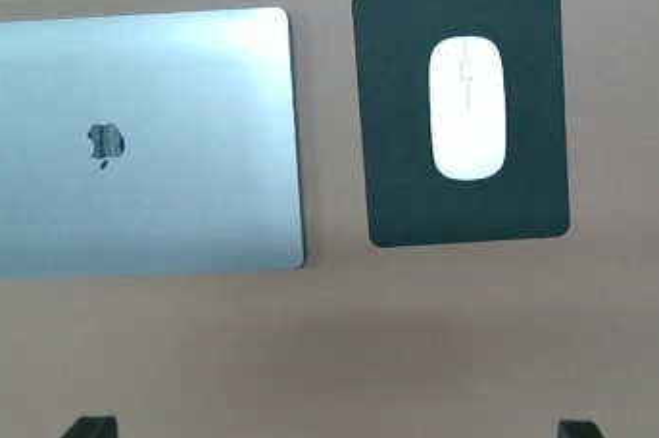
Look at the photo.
### Real-world size check: the silver laptop or the white mouse, which is smaller?
the white mouse

### in the photo, does the silver laptop have to go down or up to get to the white mouse?
up

### In this image, would the white mouse be right or left of the silver laptop?
right

